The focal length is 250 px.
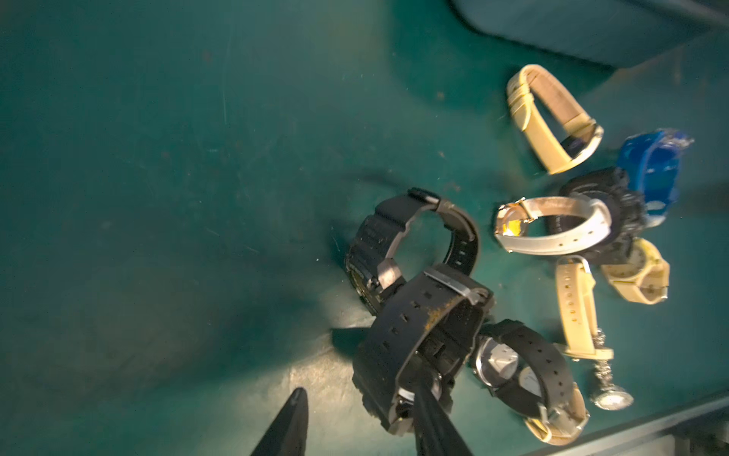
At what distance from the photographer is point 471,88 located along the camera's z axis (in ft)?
0.634

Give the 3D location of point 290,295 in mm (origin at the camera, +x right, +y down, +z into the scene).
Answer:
(-42, 32, 152)

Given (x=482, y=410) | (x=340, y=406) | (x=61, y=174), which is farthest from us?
(x=482, y=410)

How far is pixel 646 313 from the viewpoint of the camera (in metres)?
0.260

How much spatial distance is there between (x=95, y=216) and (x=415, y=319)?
160 millimetres

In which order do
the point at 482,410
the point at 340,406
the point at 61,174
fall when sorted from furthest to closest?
the point at 482,410 → the point at 340,406 → the point at 61,174

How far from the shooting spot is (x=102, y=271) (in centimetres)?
12.5

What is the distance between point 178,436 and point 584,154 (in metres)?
0.310

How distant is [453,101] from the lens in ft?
0.617

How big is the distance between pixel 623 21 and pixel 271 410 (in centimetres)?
32.1

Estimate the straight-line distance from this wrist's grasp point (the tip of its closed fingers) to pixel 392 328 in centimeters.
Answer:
2.6

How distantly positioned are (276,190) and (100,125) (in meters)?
0.086

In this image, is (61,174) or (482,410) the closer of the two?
(61,174)

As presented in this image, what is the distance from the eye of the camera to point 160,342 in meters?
0.132

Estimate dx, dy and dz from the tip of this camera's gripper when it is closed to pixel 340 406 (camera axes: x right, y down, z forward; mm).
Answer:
(-13, 49, 66)

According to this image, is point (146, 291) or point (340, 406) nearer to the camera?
point (146, 291)

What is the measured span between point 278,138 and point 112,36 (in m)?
0.087

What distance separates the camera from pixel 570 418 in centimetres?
19.3

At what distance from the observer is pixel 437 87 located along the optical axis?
184 millimetres

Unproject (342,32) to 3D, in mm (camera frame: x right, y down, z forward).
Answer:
(-12, -123, 162)

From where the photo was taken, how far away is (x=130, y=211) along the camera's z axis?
0.128 meters

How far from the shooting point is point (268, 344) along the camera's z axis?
0.148 m

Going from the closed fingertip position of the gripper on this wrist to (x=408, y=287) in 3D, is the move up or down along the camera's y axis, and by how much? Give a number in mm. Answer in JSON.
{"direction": "up", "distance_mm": 29}

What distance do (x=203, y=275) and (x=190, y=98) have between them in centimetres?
8.9

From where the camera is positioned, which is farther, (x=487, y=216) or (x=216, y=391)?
(x=487, y=216)

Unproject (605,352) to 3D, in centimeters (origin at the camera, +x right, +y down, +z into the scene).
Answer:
(18.4, 8.0, 19.0)

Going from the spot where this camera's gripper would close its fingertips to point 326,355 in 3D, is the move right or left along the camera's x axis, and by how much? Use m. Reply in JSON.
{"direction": "left", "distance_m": 0.022}
